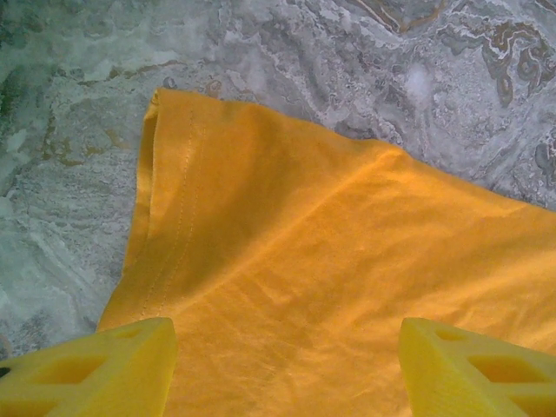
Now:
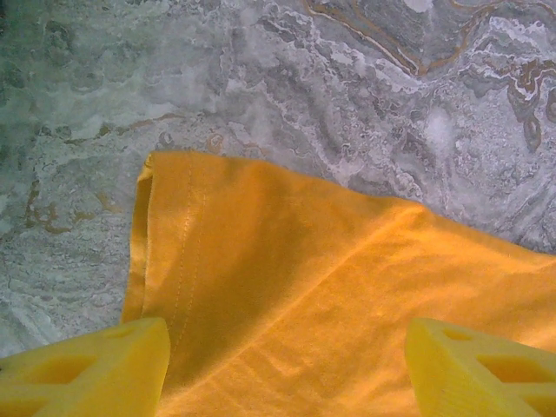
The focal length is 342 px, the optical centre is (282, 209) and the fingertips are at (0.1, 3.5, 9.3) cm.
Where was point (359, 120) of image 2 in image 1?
[345, 72]
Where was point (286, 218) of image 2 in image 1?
[277, 154]
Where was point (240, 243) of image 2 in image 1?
[235, 177]
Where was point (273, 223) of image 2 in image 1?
[265, 159]
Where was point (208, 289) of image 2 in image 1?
[207, 218]
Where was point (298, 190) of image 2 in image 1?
[288, 130]
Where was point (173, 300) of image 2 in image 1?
[175, 228]
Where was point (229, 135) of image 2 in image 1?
[227, 82]
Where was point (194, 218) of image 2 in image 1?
[194, 151]
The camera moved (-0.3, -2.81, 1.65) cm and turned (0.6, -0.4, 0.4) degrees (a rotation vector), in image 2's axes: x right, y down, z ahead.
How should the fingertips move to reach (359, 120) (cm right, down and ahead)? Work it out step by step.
In image 1: (345, 72)
Lens distortion: small
With the camera's turn undone = (345, 72) rotated by (-0.6, 0.4, -0.4) degrees = (346, 76)
Parallax in y = 76 - 120 = -44 px
Pixels from centre = 76 - 209 = -133 px
Depth = (focal length × move down - pixels from centre × move ahead) / parallax = (342 × (-2.81) - (-133) × 1.65) / (-44) = (-961.02 - (-219.45)) / (-44) = -741.57 / (-44) = 16.9 cm
Right of the camera = (x - centre x) × depth / focal length = (359 - 282) × 16.9 / 342 = 3.8 cm
Down from the camera = (y - centre y) × depth / focal length = (120 - 209) × 16.9 / 342 = -4.4 cm
From the fingertips = (right, down, depth) - fingertips = (3.8, -4.4, 16.9) - (0.1, 3.5, 9.3) = (3.7, -7.9, 7.6) cm
If I closed now, would that point be between the fingertips? no
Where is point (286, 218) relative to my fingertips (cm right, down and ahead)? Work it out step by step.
In image 1: (277, 154)
Lens distortion: small
With the camera's turn undone = (277, 154) rotated by (-0.6, 0.4, -0.4) degrees = (279, 158)
Parallax in y = 158 - 218 = -60 px
Pixels from centre = 158 - 209 = -51 px
Depth = (focal length × move down - pixels from centre × move ahead) / parallax = (342 × (-2.81) - (-51) × 1.65) / (-60) = (-961.02 - (-84.15)) / (-60) = -876.87 / (-60) = 14.6 cm
Right of the camera = (x - centre x) × depth / focal length = (286 - 282) × 14.6 / 342 = 0.2 cm
Down from the camera = (y - centre y) × depth / focal length = (218 - 209) × 14.6 / 342 = 0.4 cm
From the fingertips = (right, down, depth) - fingertips = (0.2, 0.4, 14.6) - (0.1, 3.5, 9.3) = (0.1, -3.1, 5.3) cm
If I closed now, would that point be between the fingertips? no
